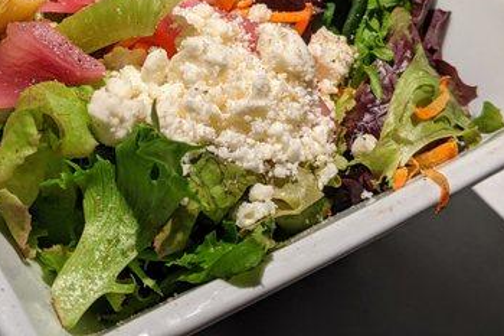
The camera sees pixel [72, 33] at a depth of 13.6 in.
From the lens, the green vegetable slice located at [121, 16] is about 13.5 in away.
The estimated depth of the crumbled feta cheese located at [226, 95] from the camera is 12.8 in.
The shredded carrot located at [441, 185] is at a depth of 12.6 in.
